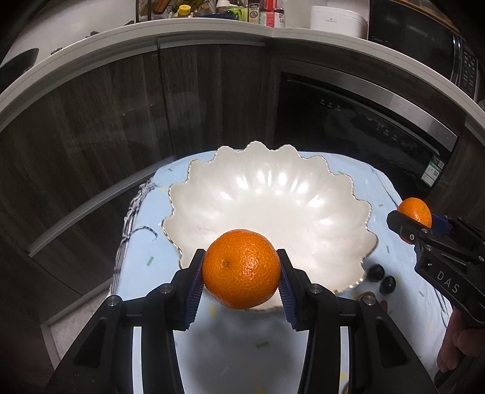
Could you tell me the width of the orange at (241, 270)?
~44 millimeters.

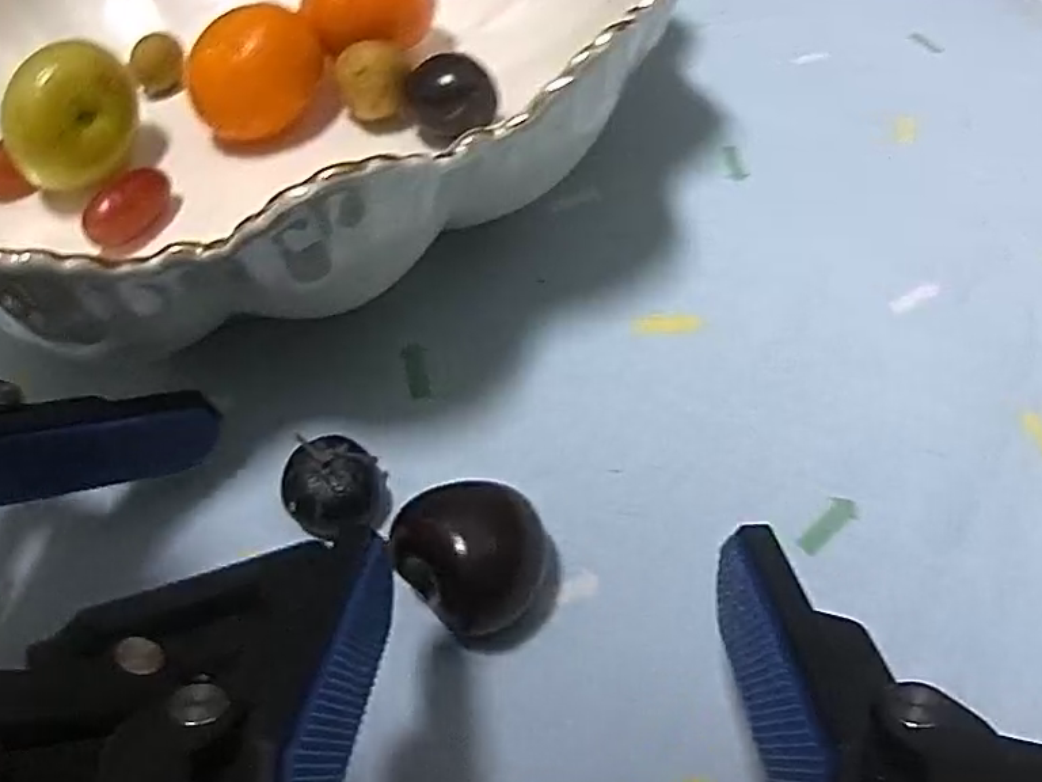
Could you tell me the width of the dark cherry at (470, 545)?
~26 millimeters.

